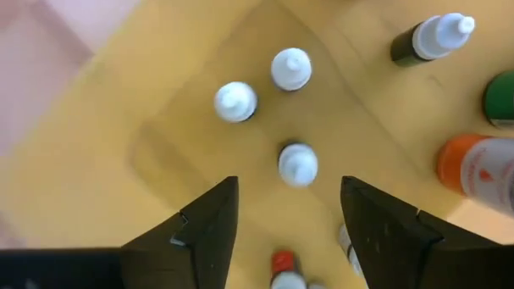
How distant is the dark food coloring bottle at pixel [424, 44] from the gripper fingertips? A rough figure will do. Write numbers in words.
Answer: nine centimetres
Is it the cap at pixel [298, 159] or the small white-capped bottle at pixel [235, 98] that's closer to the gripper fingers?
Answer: the cap
